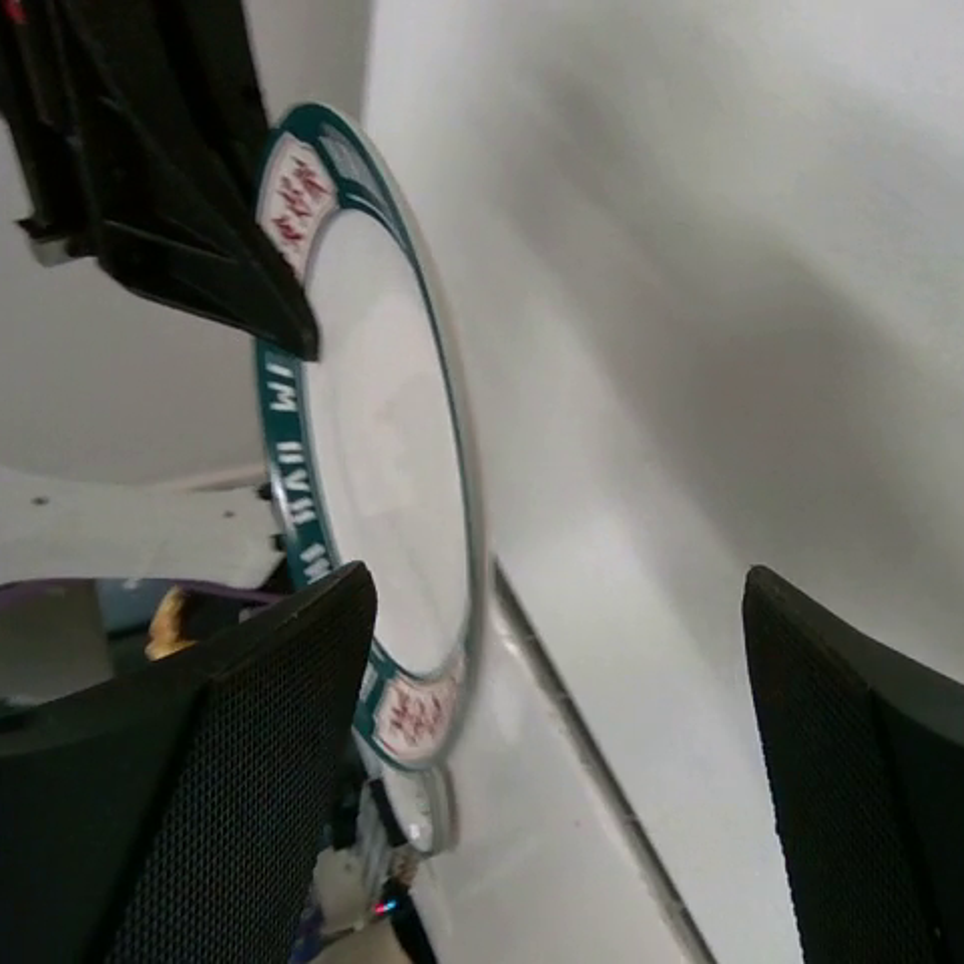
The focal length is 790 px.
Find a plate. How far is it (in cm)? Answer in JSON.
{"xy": [366, 430], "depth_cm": 25.1}
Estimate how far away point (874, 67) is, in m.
0.263
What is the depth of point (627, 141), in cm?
37.7
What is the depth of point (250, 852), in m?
0.095
